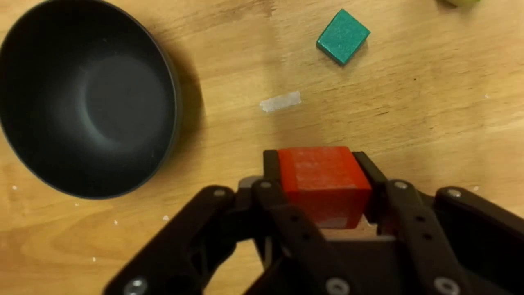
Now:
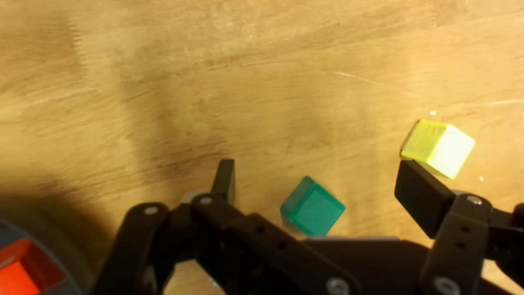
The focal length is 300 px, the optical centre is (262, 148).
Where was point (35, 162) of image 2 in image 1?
[143, 13]
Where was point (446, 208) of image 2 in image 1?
on the gripper
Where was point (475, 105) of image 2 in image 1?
out of view
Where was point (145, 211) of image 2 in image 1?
on the gripper
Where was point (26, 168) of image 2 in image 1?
[139, 18]
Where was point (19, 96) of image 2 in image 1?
out of view
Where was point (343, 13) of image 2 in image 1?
out of view
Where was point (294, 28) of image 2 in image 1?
out of view
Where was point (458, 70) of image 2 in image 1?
out of view
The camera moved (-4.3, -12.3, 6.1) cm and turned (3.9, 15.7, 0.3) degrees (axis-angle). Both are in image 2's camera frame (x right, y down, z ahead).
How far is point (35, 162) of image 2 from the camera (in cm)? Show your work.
Match in image 1: (143, 13)
Lens distortion: small
With the camera's turn undone = (143, 13) rotated by (-3.9, -15.7, -0.3) degrees = (38, 18)
Disparity in y = 18 − 162 = -144 px
Pixels from centre = 18 − 148 = -130 px
Depth = (focal length × move down − pixels from centre × move ahead) ÷ disparity = (300 × (-12.3) − (-130) × 6.1) ÷ (-144) = (-3690 − (-793)) ÷ (-144) = -2897 ÷ (-144) = 20.1 cm
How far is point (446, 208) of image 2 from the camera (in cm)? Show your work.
Match in image 1: it moves with the camera, so can't triangulate
Depth by eye ≈ 12.2 cm
